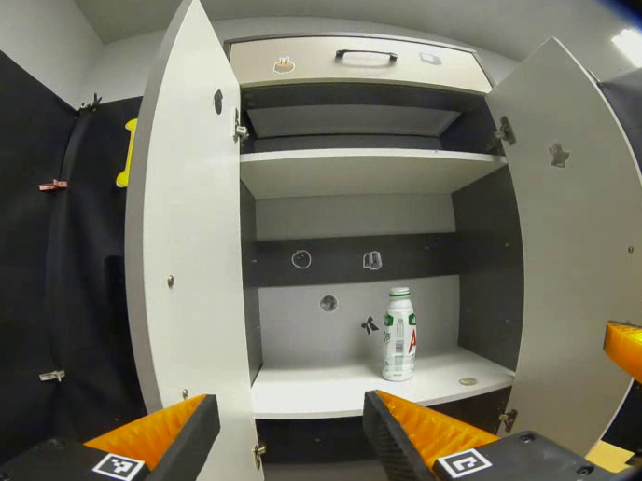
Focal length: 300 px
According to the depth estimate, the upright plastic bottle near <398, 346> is 0.509 meters from the camera.
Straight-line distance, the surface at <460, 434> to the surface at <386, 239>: 0.643 meters.
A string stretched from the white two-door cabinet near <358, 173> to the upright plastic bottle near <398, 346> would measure 0.377 meters.
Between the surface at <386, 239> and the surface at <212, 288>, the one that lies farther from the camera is the surface at <386, 239>.
